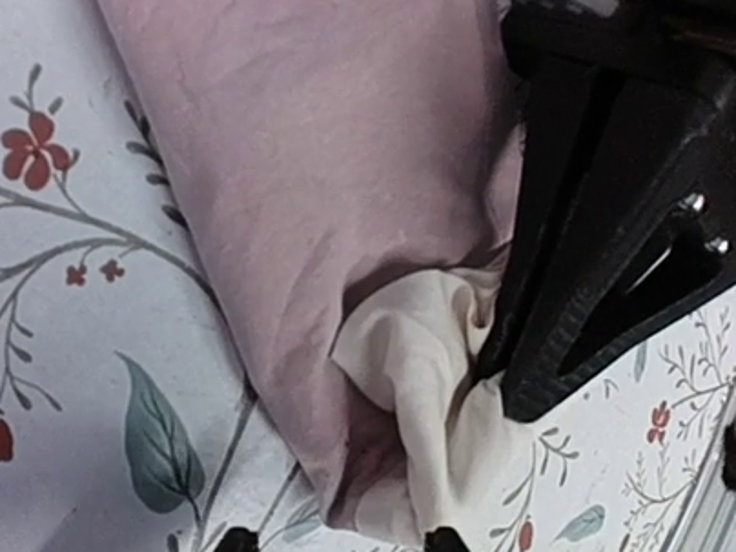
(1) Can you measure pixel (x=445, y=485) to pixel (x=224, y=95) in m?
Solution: Roughly 0.088 m
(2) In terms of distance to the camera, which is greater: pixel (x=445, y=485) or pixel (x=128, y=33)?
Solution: Pixel (x=445, y=485)
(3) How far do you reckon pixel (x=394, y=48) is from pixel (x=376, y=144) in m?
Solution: Roughly 0.022 m
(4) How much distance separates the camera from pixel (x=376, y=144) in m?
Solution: Roughly 0.130 m
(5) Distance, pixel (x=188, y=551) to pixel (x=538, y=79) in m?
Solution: Roughly 0.128 m
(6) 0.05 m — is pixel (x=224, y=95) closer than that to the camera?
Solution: No
